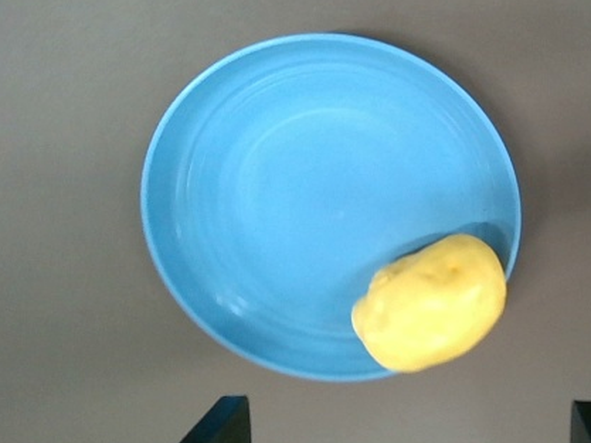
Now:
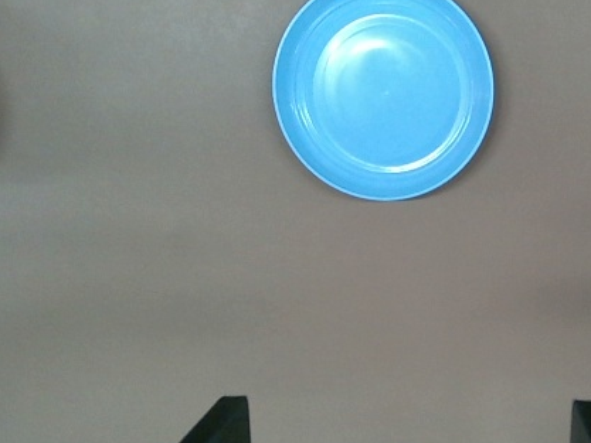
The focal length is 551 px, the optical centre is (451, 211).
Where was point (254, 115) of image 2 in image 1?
[148, 274]
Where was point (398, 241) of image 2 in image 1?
[413, 394]
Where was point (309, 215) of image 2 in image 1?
[276, 388]
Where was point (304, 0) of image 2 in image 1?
[167, 86]
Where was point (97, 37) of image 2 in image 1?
out of view
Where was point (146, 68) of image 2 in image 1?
out of view
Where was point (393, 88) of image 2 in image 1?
[352, 195]
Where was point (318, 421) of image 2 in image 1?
out of view
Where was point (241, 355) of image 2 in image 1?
out of view
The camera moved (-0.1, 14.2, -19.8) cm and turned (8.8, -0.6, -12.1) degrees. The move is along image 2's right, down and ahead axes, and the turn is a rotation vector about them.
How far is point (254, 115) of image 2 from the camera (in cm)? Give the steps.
Match in image 1: (148, 274)
Lens distortion: small
With the camera's turn undone = (148, 274) rotated by (-8.8, 0.6, 12.1) degrees = (134, 294)
Shift in y = 294 - 115 = 179 px
Pixels from centre = 294 - 211 = 83 px
Depth = (focal length * move down - pixels from centre * move ahead) / shift = (551 * 14.2 - 83 * (-19.8)) / 179 = (7824.2 - (-1643.4)) / 179 = 9467.6 / 179 = 52.9 cm
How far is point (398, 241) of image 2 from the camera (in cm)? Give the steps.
Match in image 1: (413, 394)
Lens distortion: small
With the camera's turn undone = (413, 394) rotated by (-8.8, 0.6, 12.1) degrees = (367, 480)
Shift in y = 480 - 241 = 239 px
Pixels from centre = 480 - 211 = 269 px
Depth = (focal length * move down - pixels from centre * move ahead) / shift = (551 * 14.2 - 269 * (-19.8)) / 239 = (7824.2 - (-5326.2)) / 239 = 13150.4 / 239 = 55.0 cm
